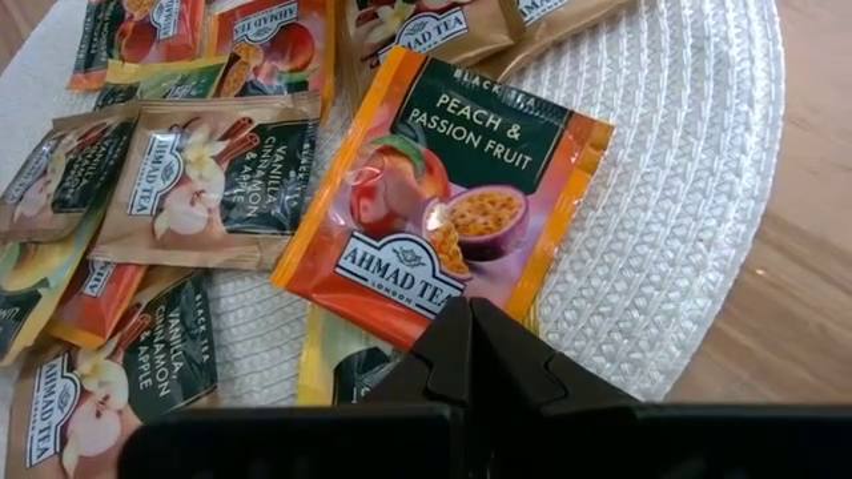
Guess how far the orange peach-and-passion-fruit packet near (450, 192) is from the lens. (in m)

I'd say 0.108 meters.

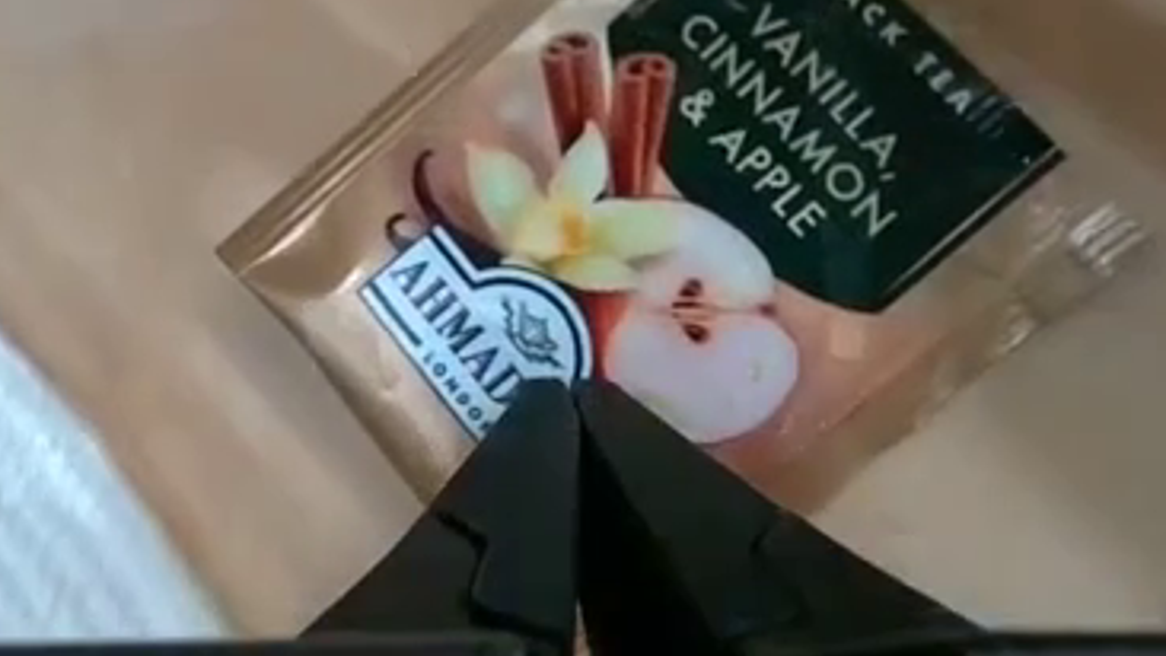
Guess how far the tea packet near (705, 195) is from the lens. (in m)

I'd say 0.096 meters.

